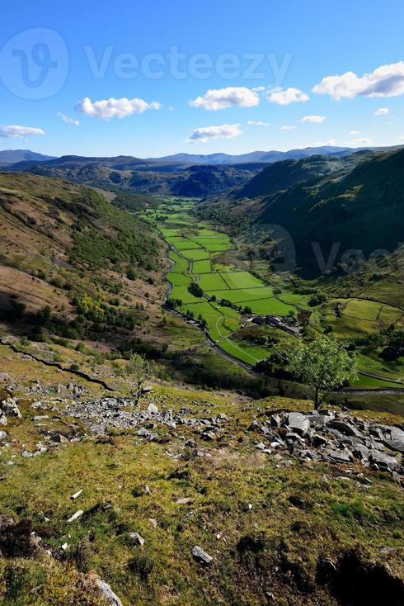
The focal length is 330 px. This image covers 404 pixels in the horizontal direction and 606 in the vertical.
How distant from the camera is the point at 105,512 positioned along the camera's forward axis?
21.8 m

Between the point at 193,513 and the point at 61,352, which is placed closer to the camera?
the point at 193,513

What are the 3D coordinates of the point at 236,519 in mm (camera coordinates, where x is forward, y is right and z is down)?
(22953, 2106, 13916)

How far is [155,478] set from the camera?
2820 centimetres

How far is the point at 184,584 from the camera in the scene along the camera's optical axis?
17883 mm

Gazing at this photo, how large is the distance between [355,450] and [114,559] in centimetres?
2496

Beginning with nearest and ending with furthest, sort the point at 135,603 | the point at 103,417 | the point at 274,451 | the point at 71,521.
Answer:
the point at 135,603 → the point at 71,521 → the point at 274,451 → the point at 103,417

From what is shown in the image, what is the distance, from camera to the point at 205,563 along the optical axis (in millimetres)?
19402

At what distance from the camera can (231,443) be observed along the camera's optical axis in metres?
36.4

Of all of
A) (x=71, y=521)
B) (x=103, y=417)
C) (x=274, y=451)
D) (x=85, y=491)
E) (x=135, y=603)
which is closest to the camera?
(x=135, y=603)

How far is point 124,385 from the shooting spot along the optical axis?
65938mm

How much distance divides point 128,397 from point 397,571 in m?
43.4

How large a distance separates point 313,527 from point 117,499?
12.8 metres

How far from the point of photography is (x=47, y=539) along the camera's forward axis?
18.5 meters

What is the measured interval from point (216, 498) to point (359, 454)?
53.0 feet

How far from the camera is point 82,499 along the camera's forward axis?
23.6 meters

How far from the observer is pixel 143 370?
262 ft

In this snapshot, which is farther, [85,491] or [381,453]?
[381,453]

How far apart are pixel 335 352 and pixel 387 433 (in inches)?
926

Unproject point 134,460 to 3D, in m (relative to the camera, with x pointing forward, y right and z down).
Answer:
(31.70, -6.26, 14.38)

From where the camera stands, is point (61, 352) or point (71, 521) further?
point (61, 352)

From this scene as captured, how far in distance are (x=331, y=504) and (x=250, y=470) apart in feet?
24.1

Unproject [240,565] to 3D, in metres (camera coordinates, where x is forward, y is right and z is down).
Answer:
(19.43, 1.98, 14.11)
